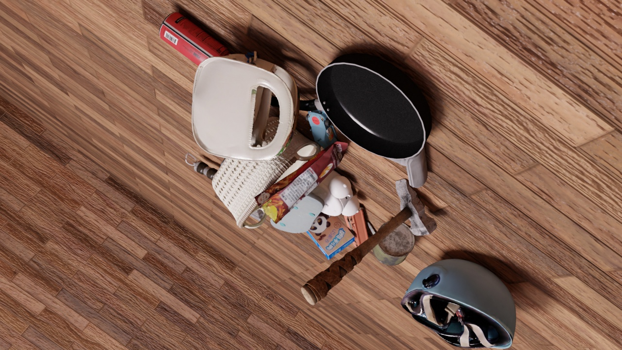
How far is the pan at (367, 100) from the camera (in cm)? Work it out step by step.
Opposite edges: (321, 106), (429, 106)
Real size across the view ≈ 18.8 cm
Apparent size = 429 - 321 = 108 px
Focal length ≈ 450 px
Distance = focal length × real size / apparent size = 450 × 18.8 / 108 = 78.3 cm
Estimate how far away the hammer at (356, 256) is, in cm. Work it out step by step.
Opposite edges: (300, 289), (424, 207)
Real size across the view ≈ 28.4 cm
Apparent size = √((424 - 300)² + (289 - 207)²) = 149 px
Distance = focal length × real size / apparent size = 450 × 28.4 / 149 = 85.8 cm
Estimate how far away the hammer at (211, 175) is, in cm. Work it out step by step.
Opposite edges: (185, 156), (261, 224)
Real size across the view ≈ 33.2 cm
Apparent size = √((261 - 185)² + (224 - 156)²) = 102 px
Distance = focal length × real size / apparent size = 450 × 33.2 / 102 = 146.5 cm
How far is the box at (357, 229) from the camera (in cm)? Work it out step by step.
Opposite edges: (360, 207), (356, 246)
Real size across the view ≈ 10.2 cm
Apparent size = √((360 - 356)² + (246 - 207)²) = 39 px
Distance = focal length × real size / apparent size = 450 × 10.2 / 39 = 117.7 cm
